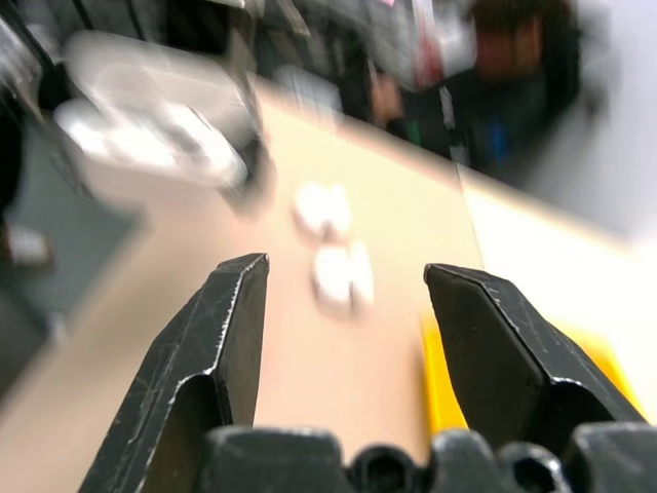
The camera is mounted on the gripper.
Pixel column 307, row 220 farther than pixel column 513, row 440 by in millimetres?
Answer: 356
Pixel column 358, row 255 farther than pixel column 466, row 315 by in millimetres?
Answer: 299
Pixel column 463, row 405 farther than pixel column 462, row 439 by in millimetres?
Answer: 31
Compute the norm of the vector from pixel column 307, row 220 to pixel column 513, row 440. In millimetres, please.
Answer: 364
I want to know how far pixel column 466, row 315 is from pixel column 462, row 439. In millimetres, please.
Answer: 31
